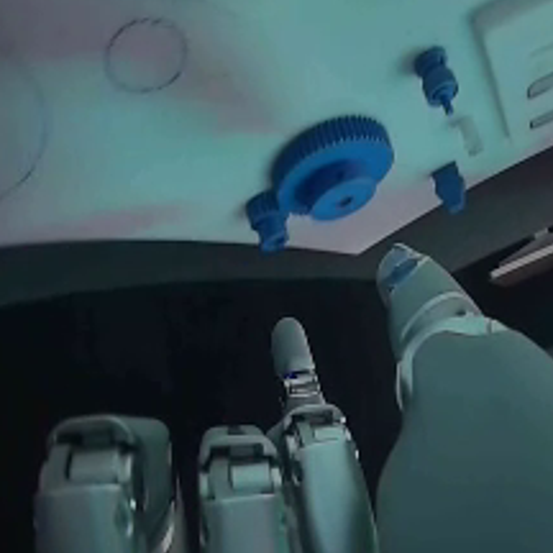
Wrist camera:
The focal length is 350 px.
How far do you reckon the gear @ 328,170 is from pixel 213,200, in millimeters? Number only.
57
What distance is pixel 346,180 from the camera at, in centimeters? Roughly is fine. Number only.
16
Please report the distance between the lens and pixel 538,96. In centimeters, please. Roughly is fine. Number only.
14
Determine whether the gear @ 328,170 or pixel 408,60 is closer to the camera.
pixel 408,60
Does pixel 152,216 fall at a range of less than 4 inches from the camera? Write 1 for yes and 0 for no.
0
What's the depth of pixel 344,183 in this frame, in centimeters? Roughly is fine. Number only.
16
